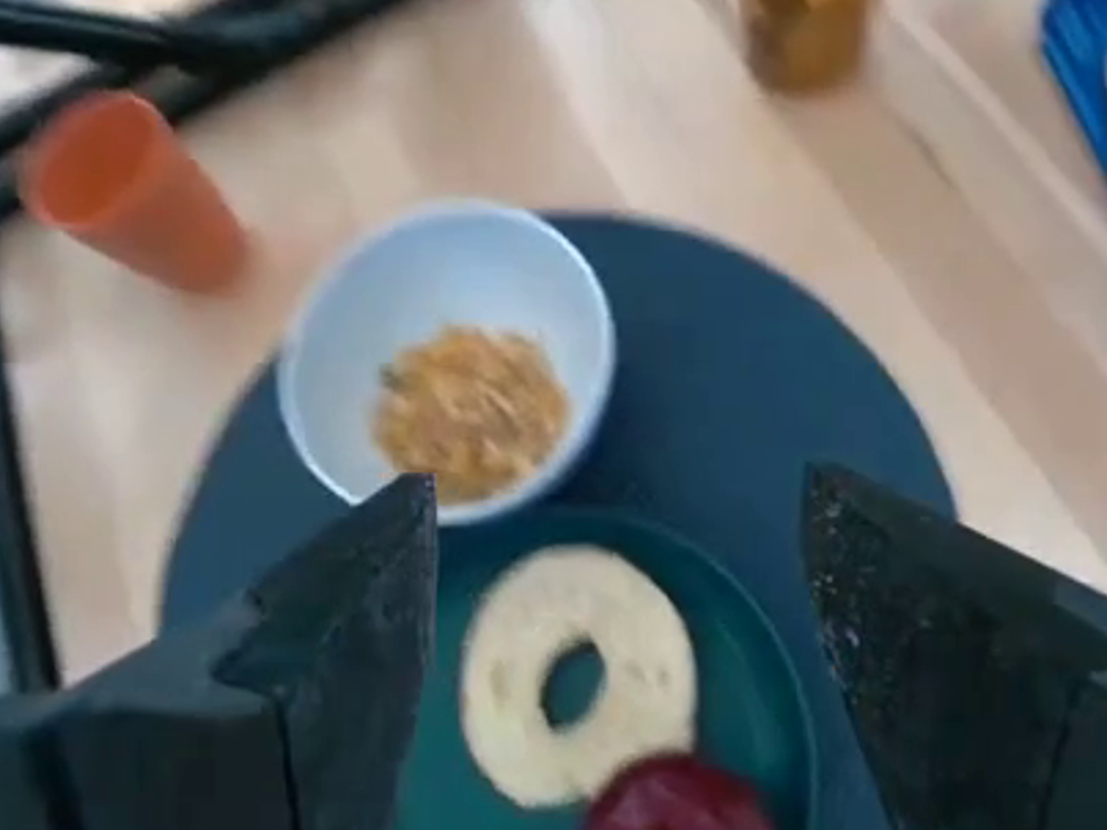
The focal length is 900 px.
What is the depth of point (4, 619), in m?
0.481
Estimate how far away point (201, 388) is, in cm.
50.9
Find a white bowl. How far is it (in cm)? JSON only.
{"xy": [473, 265], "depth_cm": 44.0}
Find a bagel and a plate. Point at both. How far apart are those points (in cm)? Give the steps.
Bagel: at (569, 597), depth ≈ 39.3 cm
Plate: at (465, 828), depth ≈ 38.0 cm
Offset in the image plane ≈ 10.6 cm
Depth offset = 39.3 - 38.0 = 1.3 cm
Total distance = sqrt(offset in the image plane^2 + depth offset^2) = sqrt(10.6^2 + 1.3^2) = 10.7 cm
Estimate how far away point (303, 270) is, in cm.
52.0
